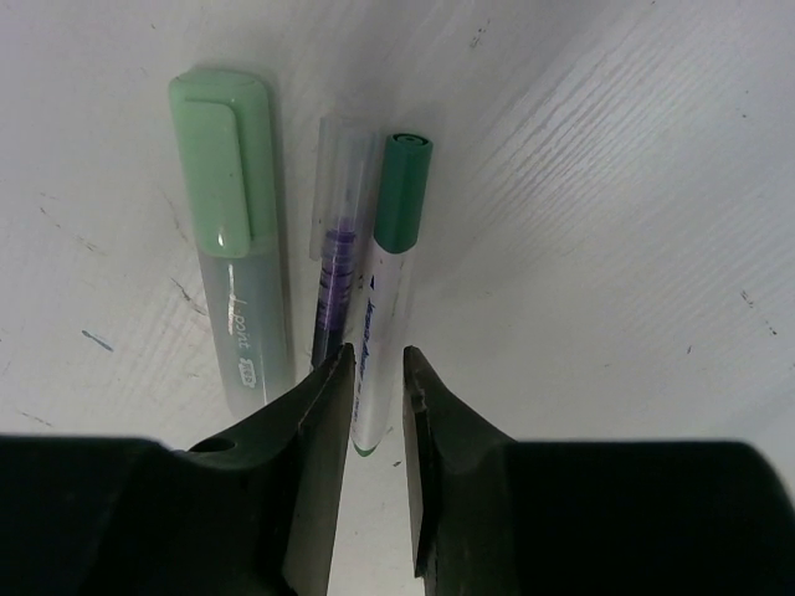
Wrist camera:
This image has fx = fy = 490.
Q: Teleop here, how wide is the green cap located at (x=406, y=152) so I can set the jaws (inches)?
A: Looks like 0.5 inches.
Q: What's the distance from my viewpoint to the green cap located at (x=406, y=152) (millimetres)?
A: Somewhere near 122 millimetres.
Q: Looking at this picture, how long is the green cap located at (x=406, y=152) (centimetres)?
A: Estimated 3.2 centimetres.
